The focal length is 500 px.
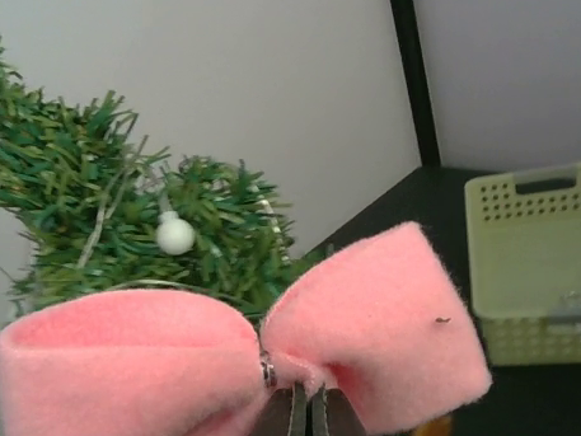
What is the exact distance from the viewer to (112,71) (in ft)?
2.004

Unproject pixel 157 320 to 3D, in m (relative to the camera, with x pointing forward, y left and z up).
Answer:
(0.089, 0.024, -0.018)

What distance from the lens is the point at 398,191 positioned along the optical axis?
948mm

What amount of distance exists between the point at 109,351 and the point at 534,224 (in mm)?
721

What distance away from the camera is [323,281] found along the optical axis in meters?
0.098

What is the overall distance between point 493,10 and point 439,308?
83.7 cm

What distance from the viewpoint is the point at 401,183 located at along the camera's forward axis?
0.972m

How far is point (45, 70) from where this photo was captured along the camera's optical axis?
0.565 metres

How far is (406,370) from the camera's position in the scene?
98 millimetres

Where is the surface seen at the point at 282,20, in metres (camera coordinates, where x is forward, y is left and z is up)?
(0.759, 0.011, 0.294)

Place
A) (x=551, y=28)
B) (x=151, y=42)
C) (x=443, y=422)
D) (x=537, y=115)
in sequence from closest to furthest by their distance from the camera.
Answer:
(x=443, y=422) < (x=151, y=42) < (x=551, y=28) < (x=537, y=115)

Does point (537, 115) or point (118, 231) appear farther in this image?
point (537, 115)

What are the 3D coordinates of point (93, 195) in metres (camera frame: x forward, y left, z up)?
(0.212, 0.083, 0.009)

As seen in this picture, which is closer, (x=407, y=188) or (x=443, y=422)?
(x=443, y=422)

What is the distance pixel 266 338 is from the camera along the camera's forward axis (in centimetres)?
9.3

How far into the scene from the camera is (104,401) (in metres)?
0.078

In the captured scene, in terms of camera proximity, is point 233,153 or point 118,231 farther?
point 233,153

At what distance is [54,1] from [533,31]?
0.672 m

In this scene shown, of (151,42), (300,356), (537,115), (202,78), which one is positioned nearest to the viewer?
(300,356)

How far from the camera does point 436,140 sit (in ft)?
3.312

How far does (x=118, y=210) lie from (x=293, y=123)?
0.615 meters

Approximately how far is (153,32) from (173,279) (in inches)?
20.18

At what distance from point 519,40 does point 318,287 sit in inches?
33.04
